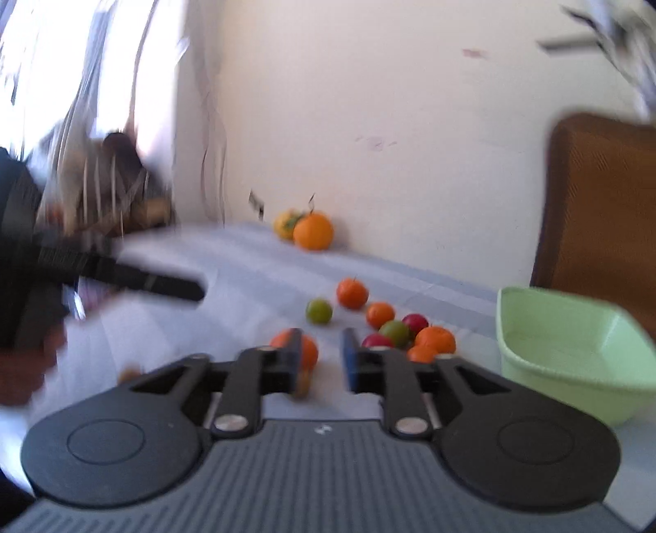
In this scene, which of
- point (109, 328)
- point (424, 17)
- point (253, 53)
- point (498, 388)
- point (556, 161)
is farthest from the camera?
point (253, 53)

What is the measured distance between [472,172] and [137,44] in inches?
49.95

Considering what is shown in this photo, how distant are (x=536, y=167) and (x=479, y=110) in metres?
0.132

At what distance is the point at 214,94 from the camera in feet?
2.731

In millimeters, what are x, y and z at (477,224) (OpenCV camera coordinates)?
(265, -66, 464)

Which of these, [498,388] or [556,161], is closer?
[498,388]

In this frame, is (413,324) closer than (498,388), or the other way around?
(498,388)

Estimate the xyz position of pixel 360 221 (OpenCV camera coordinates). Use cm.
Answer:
(8.2, -8.7, 62.2)

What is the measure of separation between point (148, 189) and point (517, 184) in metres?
0.927

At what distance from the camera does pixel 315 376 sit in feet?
0.781

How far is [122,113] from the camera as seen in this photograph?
36.64 inches

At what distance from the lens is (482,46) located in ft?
1.188

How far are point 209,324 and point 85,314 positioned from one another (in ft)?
0.588

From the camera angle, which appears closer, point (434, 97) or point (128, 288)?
point (128, 288)

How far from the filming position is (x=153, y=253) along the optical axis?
537mm

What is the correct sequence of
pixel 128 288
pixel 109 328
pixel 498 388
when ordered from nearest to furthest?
pixel 498 388 → pixel 128 288 → pixel 109 328

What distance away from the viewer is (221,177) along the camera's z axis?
2.993 feet

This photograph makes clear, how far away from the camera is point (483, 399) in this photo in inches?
2.33

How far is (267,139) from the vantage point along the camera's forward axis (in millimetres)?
741

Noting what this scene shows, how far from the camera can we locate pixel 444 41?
402mm

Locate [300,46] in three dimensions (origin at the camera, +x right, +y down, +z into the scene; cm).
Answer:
(-4.7, -51.9, 59.6)

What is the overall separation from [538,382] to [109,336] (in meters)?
0.398

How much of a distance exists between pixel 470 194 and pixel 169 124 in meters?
0.843
